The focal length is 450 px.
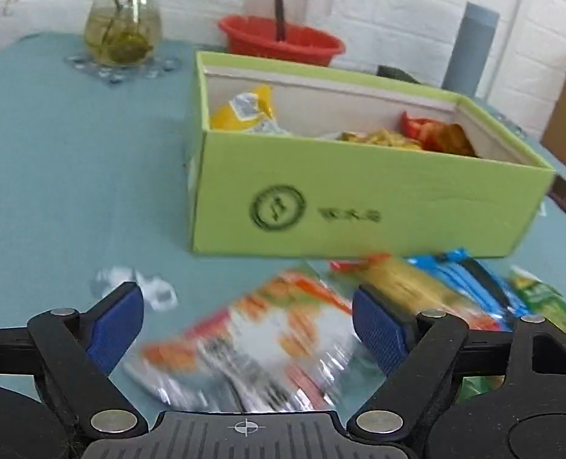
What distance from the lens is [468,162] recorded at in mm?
292

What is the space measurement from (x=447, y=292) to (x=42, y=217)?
27.1cm

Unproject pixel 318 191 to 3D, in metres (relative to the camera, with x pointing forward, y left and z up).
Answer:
(0.281, -0.023, 0.024)

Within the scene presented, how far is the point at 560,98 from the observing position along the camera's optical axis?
0.864 m

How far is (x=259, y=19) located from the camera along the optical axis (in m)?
0.612

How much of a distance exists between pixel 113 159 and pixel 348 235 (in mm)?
206

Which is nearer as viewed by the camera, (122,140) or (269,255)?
(269,255)

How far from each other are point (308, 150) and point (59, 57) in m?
0.456

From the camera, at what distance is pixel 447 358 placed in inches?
3.30

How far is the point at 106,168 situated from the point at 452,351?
1.078 ft

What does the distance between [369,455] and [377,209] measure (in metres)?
0.252

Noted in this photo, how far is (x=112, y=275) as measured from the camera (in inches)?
10.30

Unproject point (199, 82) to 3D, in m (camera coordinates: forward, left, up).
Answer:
(0.304, 0.059, 0.104)

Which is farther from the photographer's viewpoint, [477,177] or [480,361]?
[477,177]

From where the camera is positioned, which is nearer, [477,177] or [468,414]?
[468,414]

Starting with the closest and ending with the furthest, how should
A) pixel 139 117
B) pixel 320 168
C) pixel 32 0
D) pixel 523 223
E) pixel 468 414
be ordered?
pixel 468 414
pixel 320 168
pixel 523 223
pixel 139 117
pixel 32 0

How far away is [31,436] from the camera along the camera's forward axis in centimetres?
5.4

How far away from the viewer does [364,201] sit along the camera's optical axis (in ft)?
0.963

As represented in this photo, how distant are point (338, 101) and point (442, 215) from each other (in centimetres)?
16.3

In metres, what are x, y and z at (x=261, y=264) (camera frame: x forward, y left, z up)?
(0.301, 0.014, -0.023)

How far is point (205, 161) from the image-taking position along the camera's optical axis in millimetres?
251

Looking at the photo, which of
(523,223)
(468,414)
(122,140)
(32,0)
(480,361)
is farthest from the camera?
(32,0)

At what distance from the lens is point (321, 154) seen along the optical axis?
26.5cm
